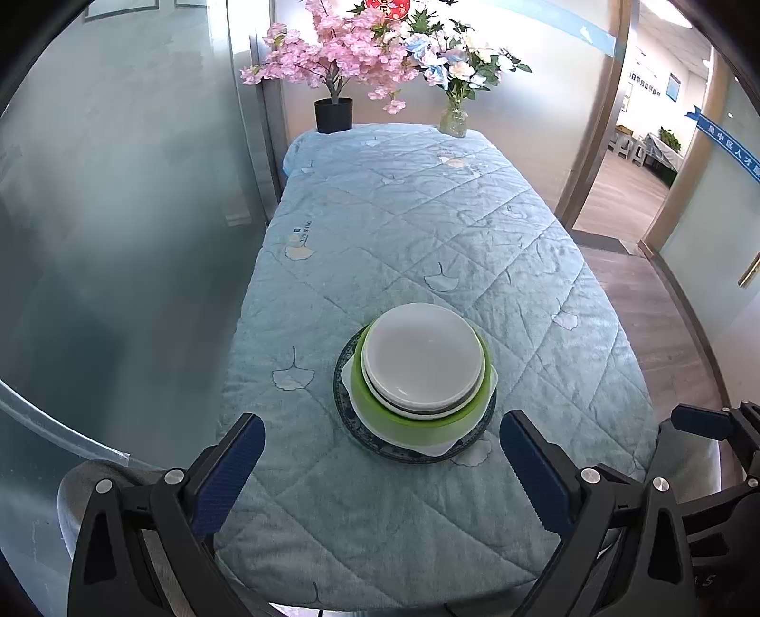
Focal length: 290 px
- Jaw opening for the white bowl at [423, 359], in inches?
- It measures about 4.0 inches.
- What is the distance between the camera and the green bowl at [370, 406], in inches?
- Depth: 9.6 inches.
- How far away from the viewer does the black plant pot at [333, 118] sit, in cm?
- Somewhere near 74.2 centimeters.
